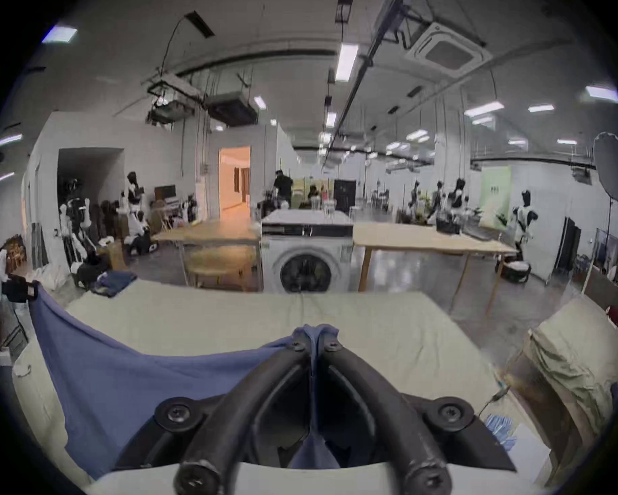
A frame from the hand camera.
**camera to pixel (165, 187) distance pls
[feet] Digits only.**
13.6

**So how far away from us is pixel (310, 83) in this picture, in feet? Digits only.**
18.9

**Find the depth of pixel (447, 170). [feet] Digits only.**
15.5

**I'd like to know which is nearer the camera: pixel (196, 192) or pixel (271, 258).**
pixel (271, 258)

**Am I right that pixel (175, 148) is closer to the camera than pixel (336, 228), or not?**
No

